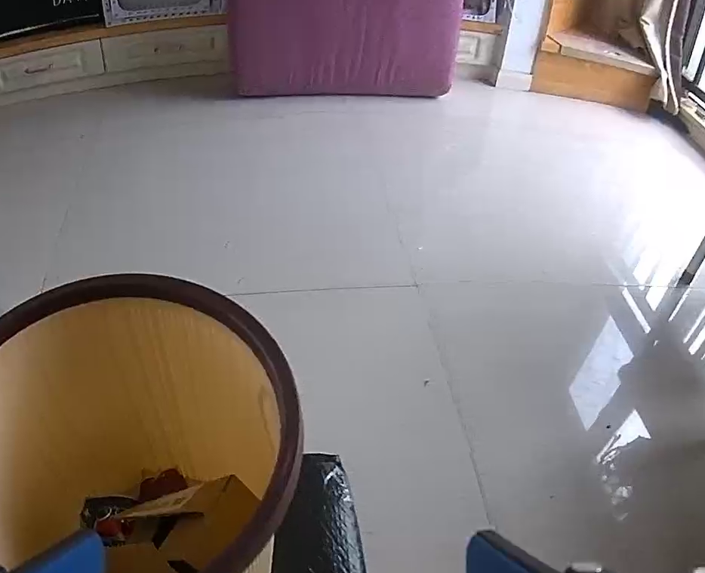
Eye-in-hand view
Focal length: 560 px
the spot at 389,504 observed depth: 80.8 centimetres.
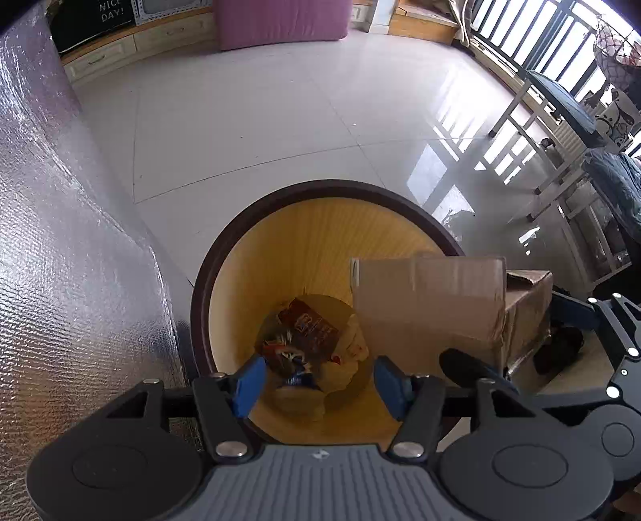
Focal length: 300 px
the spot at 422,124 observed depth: 107.9 centimetres.
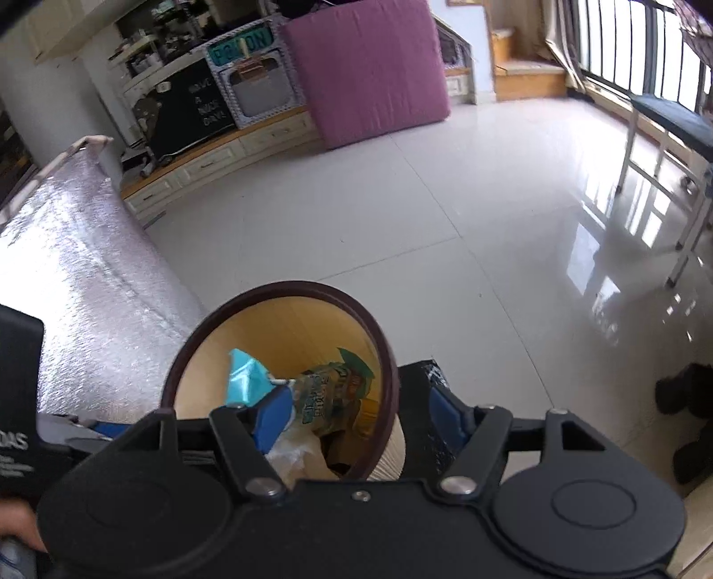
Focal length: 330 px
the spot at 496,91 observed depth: 161.8 centimetres.
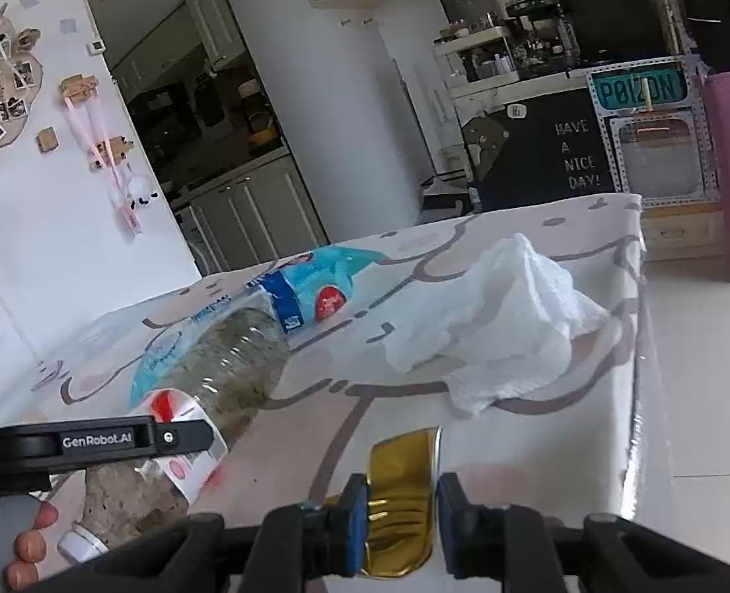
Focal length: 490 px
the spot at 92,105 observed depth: 119.7 centimetres.
